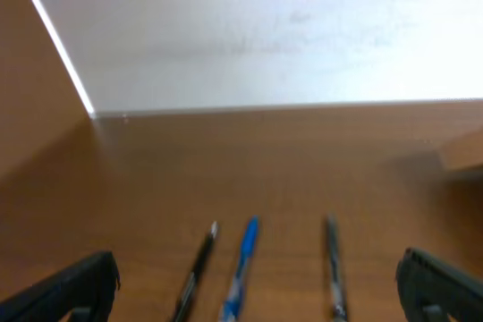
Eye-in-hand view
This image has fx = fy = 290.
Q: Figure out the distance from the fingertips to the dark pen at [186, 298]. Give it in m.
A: roughly 0.214 meters
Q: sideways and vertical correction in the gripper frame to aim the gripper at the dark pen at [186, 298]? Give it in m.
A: left 0.071 meters / down 0.164 meters
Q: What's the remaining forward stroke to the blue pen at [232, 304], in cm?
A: roughly 10.7 centimeters
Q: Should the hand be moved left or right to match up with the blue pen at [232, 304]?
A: left
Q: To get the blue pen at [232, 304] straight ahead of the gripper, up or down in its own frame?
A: down
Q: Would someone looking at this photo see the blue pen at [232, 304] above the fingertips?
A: no
